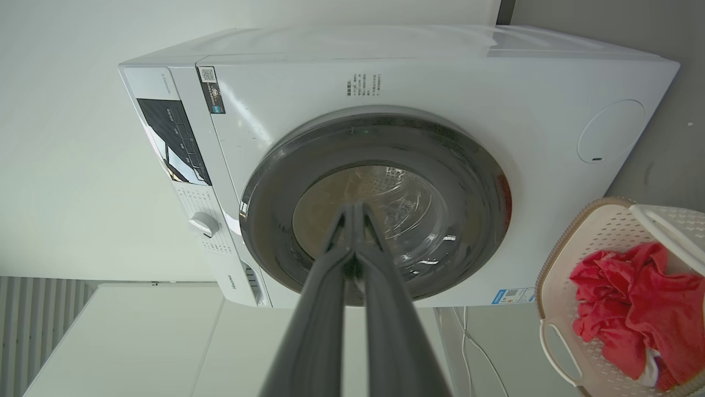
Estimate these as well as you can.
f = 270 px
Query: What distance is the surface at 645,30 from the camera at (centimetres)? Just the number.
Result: 43.8
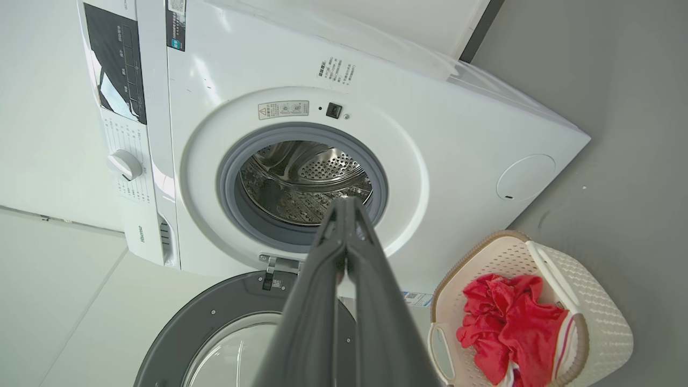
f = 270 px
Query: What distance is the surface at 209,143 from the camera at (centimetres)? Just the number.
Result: 45.9
